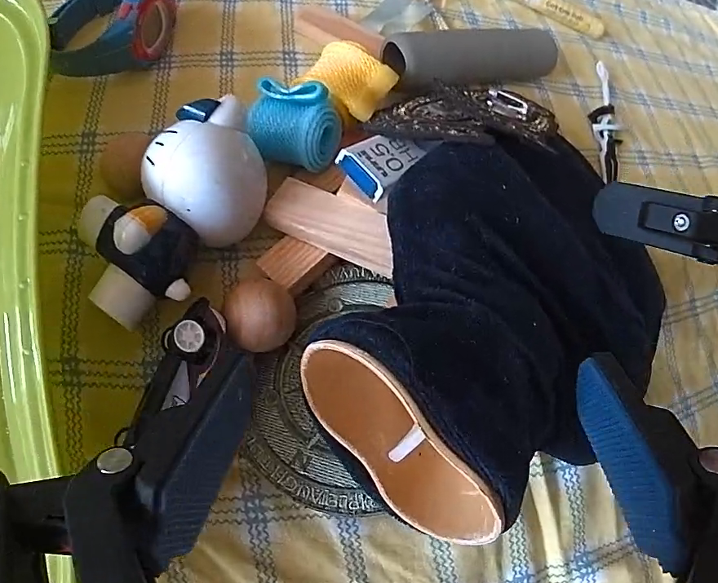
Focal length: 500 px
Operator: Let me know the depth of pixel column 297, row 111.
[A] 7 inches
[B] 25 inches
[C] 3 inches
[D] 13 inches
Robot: A
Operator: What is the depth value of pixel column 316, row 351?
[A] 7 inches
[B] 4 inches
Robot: B
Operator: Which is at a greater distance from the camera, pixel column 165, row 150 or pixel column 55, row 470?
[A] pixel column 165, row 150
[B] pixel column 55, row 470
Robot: A
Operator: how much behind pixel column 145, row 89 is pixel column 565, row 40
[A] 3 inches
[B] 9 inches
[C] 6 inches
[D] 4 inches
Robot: A
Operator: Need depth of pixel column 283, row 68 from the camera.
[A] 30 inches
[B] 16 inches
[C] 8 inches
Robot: C
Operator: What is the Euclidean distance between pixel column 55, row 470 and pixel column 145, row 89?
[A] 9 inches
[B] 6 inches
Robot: B
